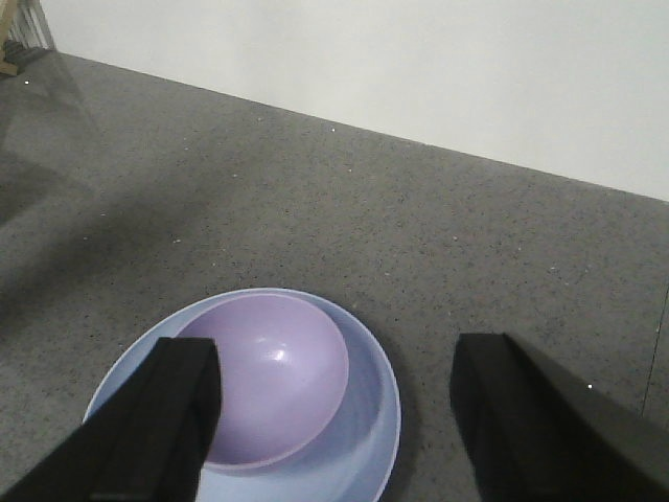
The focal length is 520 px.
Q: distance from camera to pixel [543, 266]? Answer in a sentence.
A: Seen from the camera, pixel [543, 266] lies at a depth of 48.4 cm.
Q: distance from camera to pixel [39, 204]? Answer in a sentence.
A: Seen from the camera, pixel [39, 204] lies at a depth of 61.5 cm.
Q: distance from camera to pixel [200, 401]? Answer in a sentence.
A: Seen from the camera, pixel [200, 401] lies at a depth of 9.9 cm.
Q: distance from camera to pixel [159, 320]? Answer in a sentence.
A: Seen from the camera, pixel [159, 320] lies at a depth of 47.1 cm.
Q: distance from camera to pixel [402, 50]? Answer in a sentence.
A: Seen from the camera, pixel [402, 50] lies at a depth of 58.3 cm.
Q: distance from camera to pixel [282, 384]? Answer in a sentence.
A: Seen from the camera, pixel [282, 384] lies at a depth of 39.9 cm.
